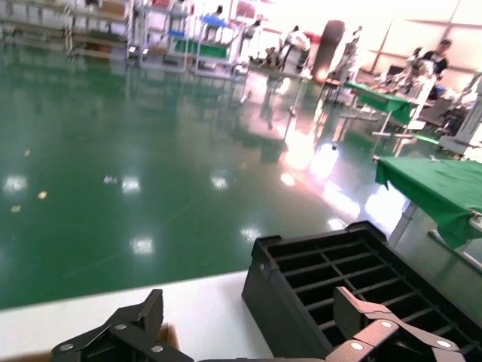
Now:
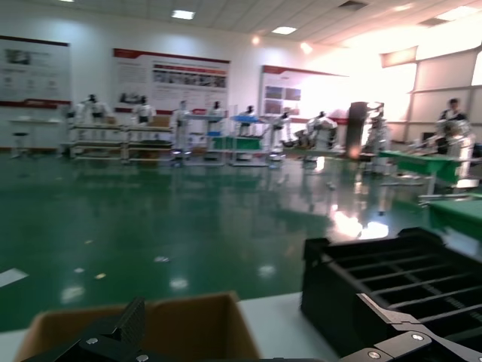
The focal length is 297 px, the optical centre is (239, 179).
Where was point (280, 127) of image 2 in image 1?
[250, 37]
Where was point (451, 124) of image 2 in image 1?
[420, 64]
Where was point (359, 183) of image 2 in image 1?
[320, 111]
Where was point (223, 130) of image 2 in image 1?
[187, 29]
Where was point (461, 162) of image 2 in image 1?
[416, 105]
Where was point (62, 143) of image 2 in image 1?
out of view
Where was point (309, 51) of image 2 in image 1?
out of view
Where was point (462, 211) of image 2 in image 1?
[406, 172]
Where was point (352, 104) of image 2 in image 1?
[330, 22]
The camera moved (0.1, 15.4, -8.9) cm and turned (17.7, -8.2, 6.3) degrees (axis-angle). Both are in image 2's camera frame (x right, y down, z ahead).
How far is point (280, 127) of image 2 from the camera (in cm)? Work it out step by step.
Same point in image 1: (250, 37)
Lens distortion: small
Without the rotation = (250, 37) rotated by (-17.7, 8.2, -6.3) degrees = (281, 134)
Parallax in y = 134 − 127 = 7 px, too small to triangulate
Depth ≈ 667.3 cm
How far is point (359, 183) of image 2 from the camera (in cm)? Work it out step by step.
Same point in image 1: (320, 111)
Lens distortion: small
Without the rotation = (320, 111) rotated by (-17.7, 8.2, -6.3) degrees = (362, 192)
Parallax in y = 192 − 183 = 9 px, too small to triangulate
Depth ≈ 566.3 cm
